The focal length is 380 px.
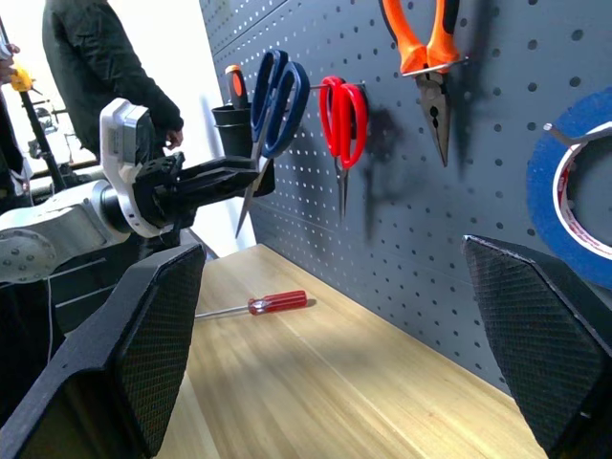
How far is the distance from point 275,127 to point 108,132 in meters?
0.131

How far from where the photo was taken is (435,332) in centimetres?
39.6

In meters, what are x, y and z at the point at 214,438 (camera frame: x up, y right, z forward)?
(-0.199, -0.079, 0.349)

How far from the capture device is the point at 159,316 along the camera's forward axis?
0.236ft

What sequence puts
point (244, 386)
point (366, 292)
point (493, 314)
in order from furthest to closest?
point (366, 292) > point (244, 386) > point (493, 314)

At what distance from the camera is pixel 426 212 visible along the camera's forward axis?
34.8 cm

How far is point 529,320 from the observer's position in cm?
7.5

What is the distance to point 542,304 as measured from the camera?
7.0cm

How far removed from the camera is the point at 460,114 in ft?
0.920

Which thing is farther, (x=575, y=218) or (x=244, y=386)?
(x=244, y=386)

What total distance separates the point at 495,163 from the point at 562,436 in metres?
0.241

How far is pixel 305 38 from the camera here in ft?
1.414

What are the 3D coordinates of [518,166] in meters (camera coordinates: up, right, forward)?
(0.041, 0.150, 0.256)

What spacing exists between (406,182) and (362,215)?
96mm

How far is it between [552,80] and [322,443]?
31.8 centimetres

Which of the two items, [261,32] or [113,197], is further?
[261,32]

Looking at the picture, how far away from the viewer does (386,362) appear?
400mm

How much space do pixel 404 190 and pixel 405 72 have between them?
0.401ft

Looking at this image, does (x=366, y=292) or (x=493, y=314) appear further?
(x=366, y=292)

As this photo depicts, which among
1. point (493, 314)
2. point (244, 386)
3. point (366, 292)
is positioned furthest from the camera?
point (366, 292)

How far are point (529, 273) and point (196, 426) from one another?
1.242 ft

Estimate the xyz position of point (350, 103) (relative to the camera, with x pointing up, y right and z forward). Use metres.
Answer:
(0.115, 0.048, 0.353)

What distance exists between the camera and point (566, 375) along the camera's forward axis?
6.5cm
